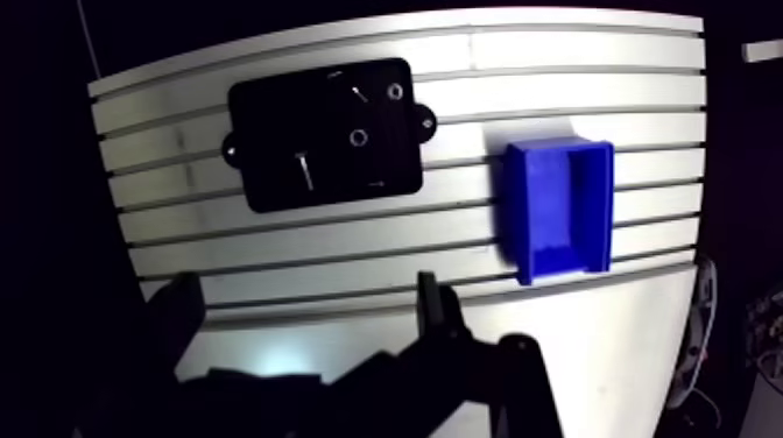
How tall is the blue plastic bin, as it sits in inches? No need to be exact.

3

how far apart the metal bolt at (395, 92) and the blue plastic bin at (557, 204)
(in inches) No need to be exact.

9

